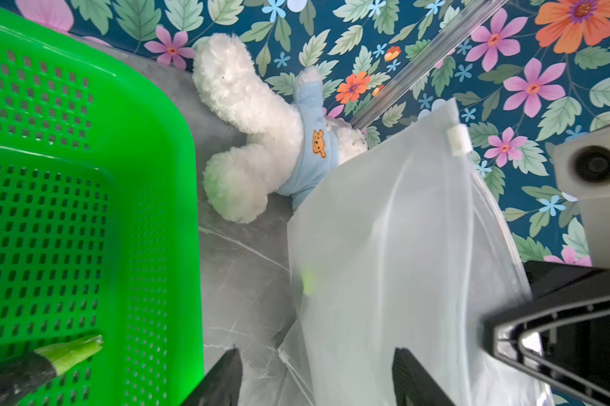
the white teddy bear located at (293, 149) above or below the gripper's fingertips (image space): above
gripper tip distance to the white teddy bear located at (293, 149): 11.0 in
